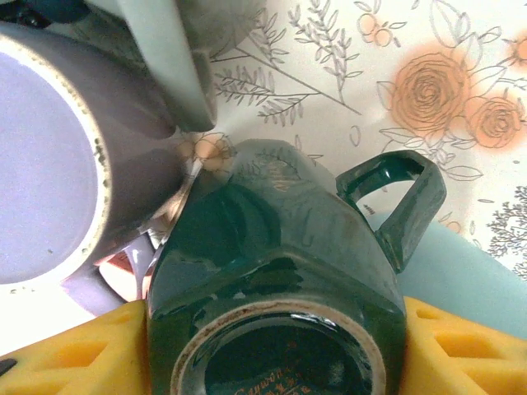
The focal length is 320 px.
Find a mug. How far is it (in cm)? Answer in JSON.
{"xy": [275, 296], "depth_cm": 6.2}
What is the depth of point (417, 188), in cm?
10.8
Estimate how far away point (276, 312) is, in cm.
6.2
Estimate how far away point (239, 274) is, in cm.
6.5
